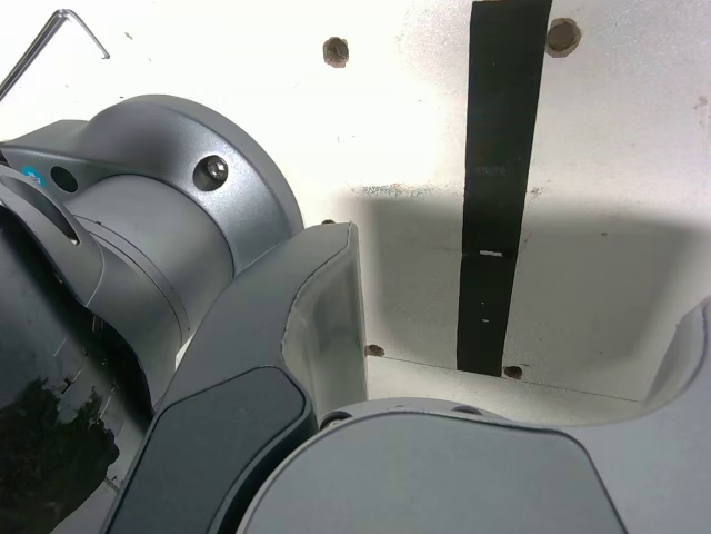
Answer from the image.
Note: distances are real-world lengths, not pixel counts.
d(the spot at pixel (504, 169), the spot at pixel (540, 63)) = 3.2 centimetres.
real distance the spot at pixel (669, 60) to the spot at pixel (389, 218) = 9.3 centimetres.
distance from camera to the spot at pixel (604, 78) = 11.6 centimetres.
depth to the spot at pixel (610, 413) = 19.2 centimetres.
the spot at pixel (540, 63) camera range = 11.9 centimetres.
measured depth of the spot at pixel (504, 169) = 14.0 centimetres.
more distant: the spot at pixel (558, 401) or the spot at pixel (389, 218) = The spot at pixel (558, 401).
